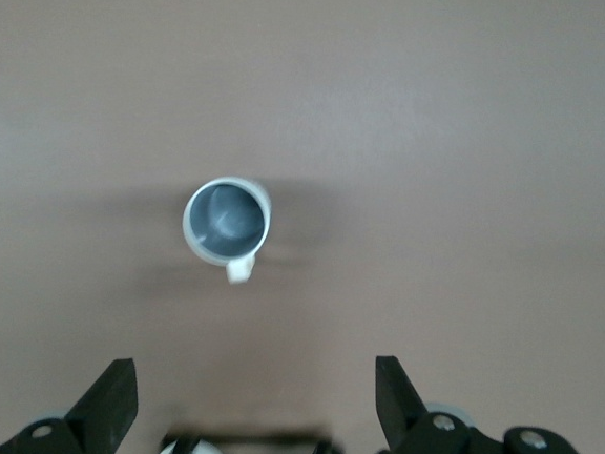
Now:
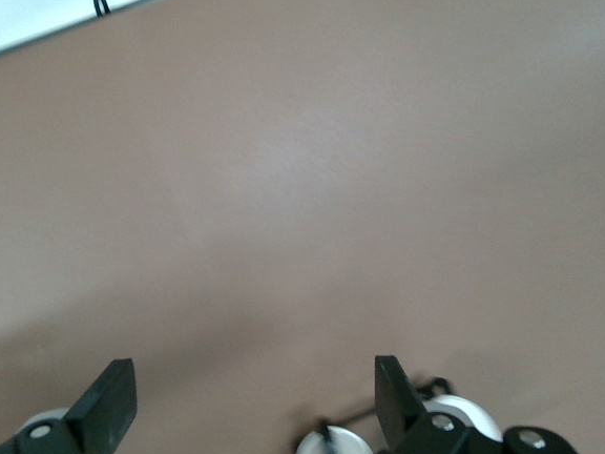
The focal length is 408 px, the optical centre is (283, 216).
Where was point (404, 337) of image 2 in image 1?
[324, 382]
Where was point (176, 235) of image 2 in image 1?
[118, 174]
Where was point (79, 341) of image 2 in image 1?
out of view
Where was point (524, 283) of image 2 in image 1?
[484, 381]
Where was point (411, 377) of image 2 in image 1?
[313, 424]
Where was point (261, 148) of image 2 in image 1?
[244, 112]
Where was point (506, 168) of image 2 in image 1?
[523, 248]
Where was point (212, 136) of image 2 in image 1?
[195, 77]
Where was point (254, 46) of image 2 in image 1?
out of view
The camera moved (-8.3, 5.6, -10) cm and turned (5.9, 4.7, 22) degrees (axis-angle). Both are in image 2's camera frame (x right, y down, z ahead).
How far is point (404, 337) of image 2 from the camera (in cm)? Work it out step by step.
In image 1: (324, 382)
Lens distortion: small
Without the rotation = (324, 382) rotated by (-5.9, -4.7, -22) degrees = (362, 407)
Shift in y = 407 - 337 = 70 px
Pixels from centre = 407 - 216 = 191 px
Depth = (focal length · move down - pixels from centre · move ahead) / shift = (408 · 5.6 - 191 · (-10)) / 70 = (2284.8 - (-1910)) / 70 = 4194.8 / 70 = 59.9 cm
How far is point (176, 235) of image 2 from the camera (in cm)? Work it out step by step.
In image 1: (118, 174)
Lens distortion: small
Without the rotation = (118, 174) rotated by (-5.9, -4.7, -22) degrees = (82, 288)
Shift in x = 82 - 176 = -94 px
Pixels from centre = 82 - 283 = -201 px
Depth = (focal length · move right - pixels from centre · move ahead) / shift = (408 · (-8.3) - (-201) · (-10)) / (-94) = (-3386.4 - 2010) / (-94) = -5396.4 / (-94) = 57.4 cm
